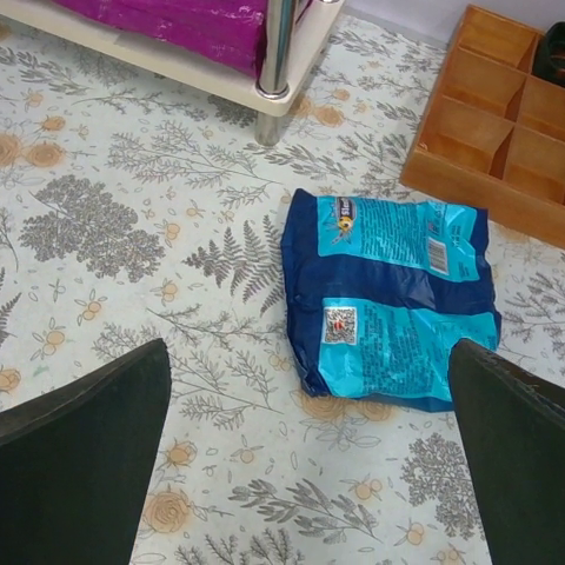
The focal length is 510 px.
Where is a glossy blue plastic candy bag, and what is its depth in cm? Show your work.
Location: (384, 259)
Opposite edges: (286, 293), (497, 312)
Size in pixels = sqrt((497 - 286)^2 + (312 - 293)^2) = 212 px
Real size: about 17.2 cm
Distance = focal length * real size / size in pixels = 510 * 17.2 / 212 = 41.4 cm
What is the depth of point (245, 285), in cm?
43.5
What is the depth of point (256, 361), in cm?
40.5
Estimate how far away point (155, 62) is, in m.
0.456
